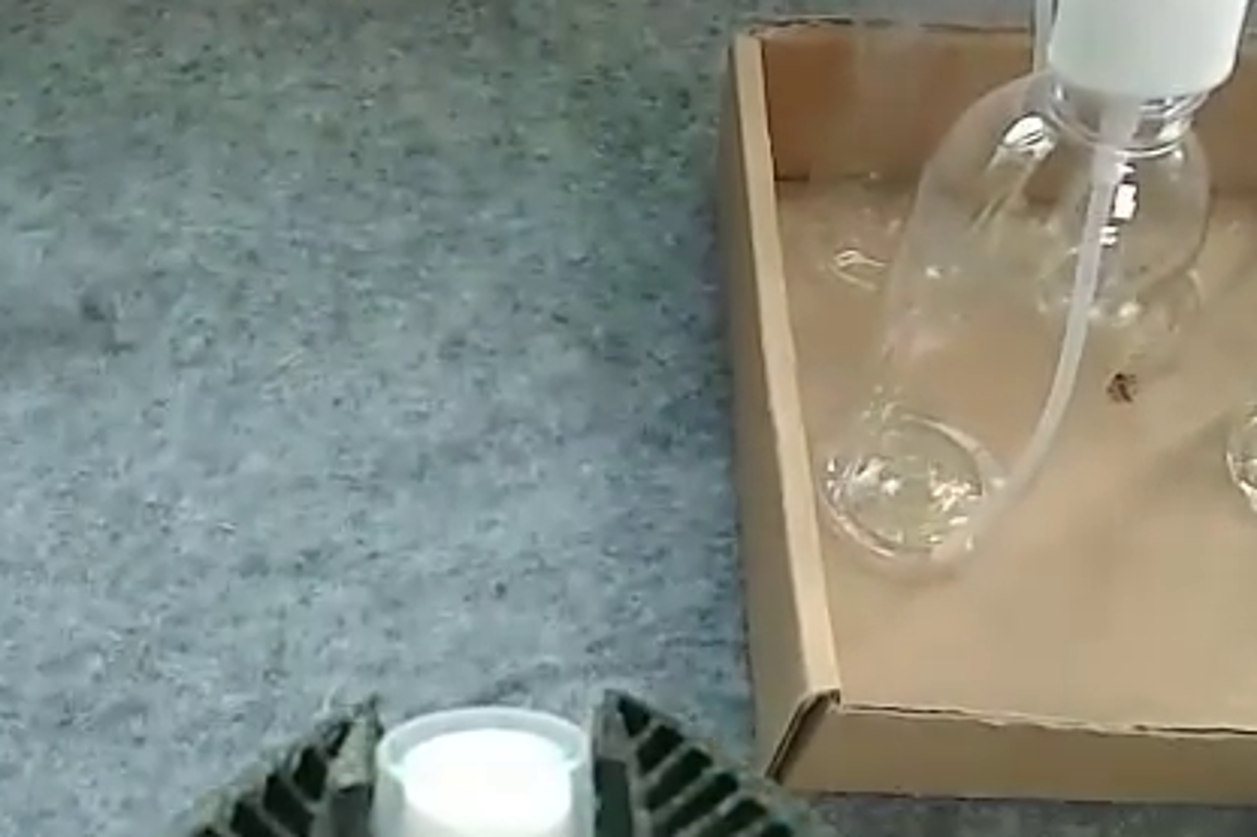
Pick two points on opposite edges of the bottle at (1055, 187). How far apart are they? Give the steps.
True size ≈ 4.1 cm
Endpoints: (953, 131), (1191, 262)
Size in pixels = √((1191 − 953)² + (262 − 131)²) = 272 px
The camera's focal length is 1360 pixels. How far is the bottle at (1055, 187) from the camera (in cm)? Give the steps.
Distance from the camera = focal length × true size ÷ size in pixels = 1360 × 4.1 ÷ 272 = 20.5 cm
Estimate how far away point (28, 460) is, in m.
0.276
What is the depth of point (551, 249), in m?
0.305
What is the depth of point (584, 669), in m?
0.254
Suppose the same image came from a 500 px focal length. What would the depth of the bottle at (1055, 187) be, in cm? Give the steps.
Distance from the camera = focal length × true size ÷ size in pixels = 500 × 4.1 ÷ 272 = 7.5 cm
